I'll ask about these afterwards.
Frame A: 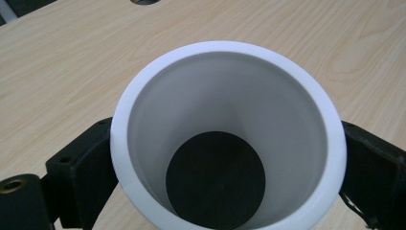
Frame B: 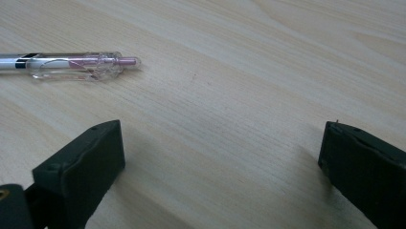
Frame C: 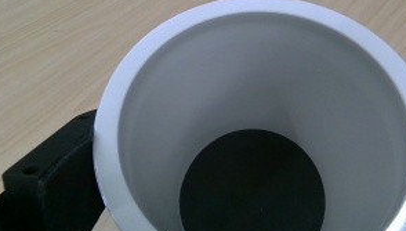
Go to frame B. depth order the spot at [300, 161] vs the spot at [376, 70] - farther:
spot at [376, 70]
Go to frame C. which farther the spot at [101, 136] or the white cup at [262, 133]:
white cup at [262, 133]
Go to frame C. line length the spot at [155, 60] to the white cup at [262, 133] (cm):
6.9
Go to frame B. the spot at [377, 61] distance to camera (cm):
12.7
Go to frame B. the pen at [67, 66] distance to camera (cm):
11.4
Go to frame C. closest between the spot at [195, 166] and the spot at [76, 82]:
spot at [195, 166]
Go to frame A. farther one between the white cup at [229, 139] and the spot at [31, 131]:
spot at [31, 131]
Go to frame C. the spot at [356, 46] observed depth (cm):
8.0
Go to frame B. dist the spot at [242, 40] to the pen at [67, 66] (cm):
10.4
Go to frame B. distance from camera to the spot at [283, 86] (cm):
11.8
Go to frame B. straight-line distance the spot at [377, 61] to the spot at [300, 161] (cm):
8.8
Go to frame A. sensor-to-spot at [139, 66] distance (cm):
22.2
